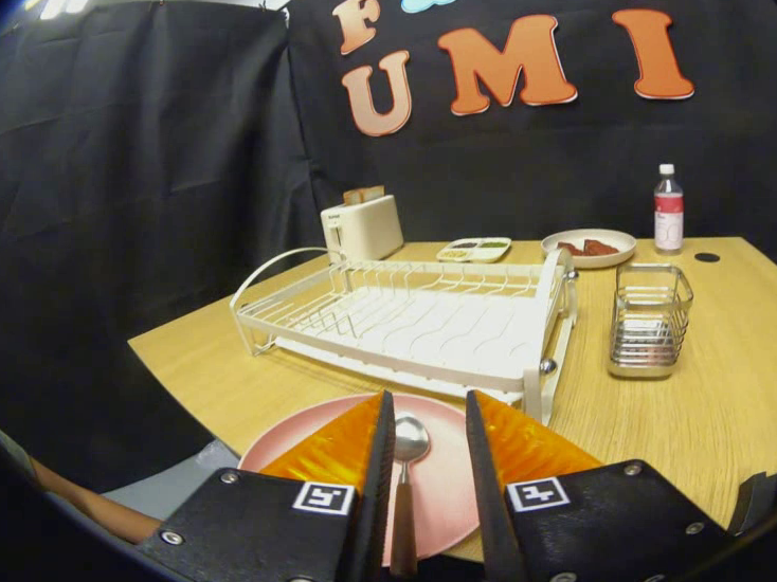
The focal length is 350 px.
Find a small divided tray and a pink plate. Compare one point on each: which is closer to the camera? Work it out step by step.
Small divided tray: pixel (474, 250), depth ~ 72.6 cm
Pink plate: pixel (445, 491), depth ~ 18.2 cm
Compare the depths: 18.2 < 72.6
Closer: pink plate
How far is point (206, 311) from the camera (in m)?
0.61
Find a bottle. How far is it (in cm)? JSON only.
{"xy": [668, 208], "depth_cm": 51.4}
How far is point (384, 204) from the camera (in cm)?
81.3
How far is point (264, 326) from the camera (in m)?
0.37
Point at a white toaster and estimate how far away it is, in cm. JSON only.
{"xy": [362, 226], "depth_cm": 72.8}
